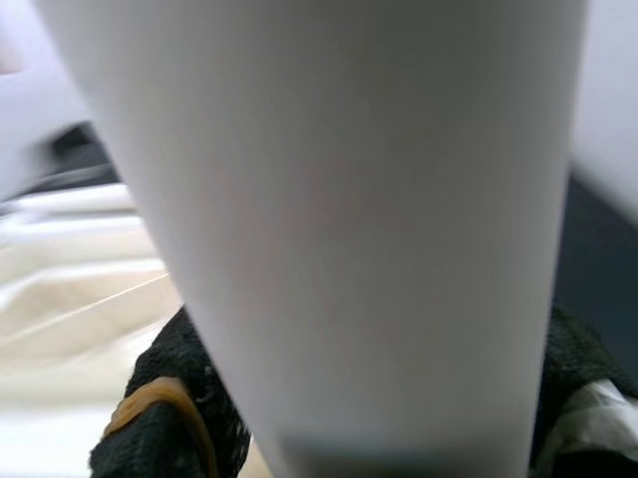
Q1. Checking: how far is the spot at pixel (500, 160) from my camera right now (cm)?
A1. Approx. 4.6 centimeters.

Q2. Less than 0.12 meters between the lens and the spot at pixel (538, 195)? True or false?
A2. True.

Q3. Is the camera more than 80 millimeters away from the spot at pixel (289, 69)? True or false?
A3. False.

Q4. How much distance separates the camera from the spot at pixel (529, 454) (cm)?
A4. Approx. 6.5 centimeters.

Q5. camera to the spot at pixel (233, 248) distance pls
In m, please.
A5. Approx. 0.052 meters.

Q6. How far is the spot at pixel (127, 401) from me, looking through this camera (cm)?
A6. Approx. 6.1 centimeters.

